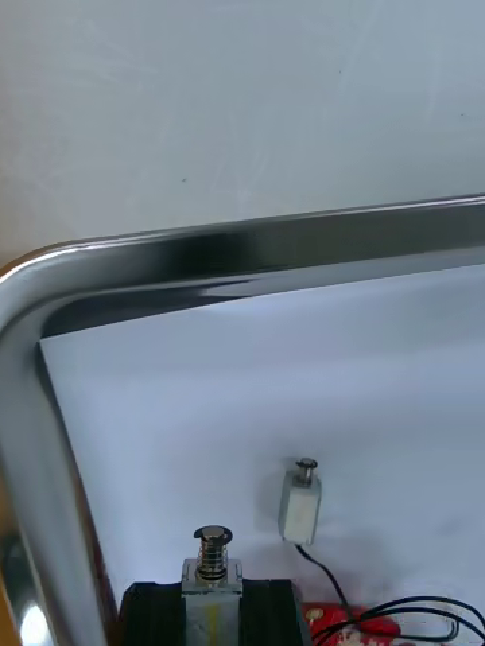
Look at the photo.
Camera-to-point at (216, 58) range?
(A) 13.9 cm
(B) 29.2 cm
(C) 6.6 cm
(A)
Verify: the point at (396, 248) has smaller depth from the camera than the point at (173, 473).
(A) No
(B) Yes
(B)
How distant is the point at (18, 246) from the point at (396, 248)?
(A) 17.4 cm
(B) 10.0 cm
(B)
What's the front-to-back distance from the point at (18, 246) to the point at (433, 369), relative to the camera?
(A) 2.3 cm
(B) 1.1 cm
(A)
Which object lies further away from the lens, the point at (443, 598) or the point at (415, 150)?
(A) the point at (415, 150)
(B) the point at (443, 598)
(B)
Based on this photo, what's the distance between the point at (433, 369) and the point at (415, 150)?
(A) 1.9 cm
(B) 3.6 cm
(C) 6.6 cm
(C)
